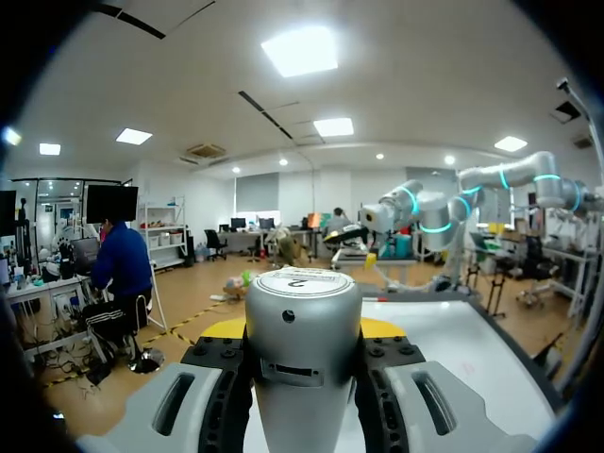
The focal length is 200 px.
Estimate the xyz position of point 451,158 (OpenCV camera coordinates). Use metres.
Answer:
(3.400, -1.778, 3.547)

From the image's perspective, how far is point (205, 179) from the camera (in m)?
4.964

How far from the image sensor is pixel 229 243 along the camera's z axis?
227.99 inches

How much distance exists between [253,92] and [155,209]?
362.9 centimetres

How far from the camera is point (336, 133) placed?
10.674 feet

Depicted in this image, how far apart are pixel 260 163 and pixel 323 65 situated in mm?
3508

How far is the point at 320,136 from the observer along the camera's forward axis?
348.7 cm

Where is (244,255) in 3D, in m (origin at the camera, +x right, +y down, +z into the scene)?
(-1.822, 0.638, 5.681)

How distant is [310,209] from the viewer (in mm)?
5252

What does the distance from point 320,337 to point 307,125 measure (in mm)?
3441

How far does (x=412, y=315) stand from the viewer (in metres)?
0.541

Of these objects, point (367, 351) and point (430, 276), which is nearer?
point (367, 351)

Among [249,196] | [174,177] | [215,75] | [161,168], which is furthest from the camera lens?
[249,196]

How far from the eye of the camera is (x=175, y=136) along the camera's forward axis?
264.2cm

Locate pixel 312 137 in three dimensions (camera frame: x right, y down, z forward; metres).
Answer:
(0.115, -1.841, 3.511)

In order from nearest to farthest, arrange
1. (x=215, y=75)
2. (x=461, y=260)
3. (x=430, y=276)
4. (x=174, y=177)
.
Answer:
1. (x=215, y=75)
2. (x=461, y=260)
3. (x=430, y=276)
4. (x=174, y=177)

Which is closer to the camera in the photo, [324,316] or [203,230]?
[324,316]

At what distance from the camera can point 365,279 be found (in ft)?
10.331

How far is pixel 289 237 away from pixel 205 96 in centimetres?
292.3

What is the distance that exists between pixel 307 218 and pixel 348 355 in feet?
17.104

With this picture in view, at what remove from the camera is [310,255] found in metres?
5.018

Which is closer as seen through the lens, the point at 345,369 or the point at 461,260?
the point at 345,369

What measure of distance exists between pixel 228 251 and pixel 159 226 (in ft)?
8.113
